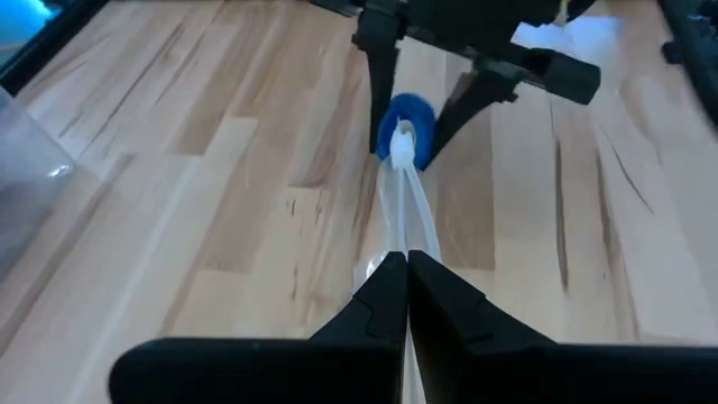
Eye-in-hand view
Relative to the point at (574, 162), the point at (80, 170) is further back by 0.047 m.
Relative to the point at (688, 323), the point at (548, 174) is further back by 0.073 m.
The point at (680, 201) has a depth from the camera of 0.277 m.
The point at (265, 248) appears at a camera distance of 0.288 m.
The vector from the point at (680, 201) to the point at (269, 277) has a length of 0.321 m.
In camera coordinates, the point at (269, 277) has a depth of 0.274 m.
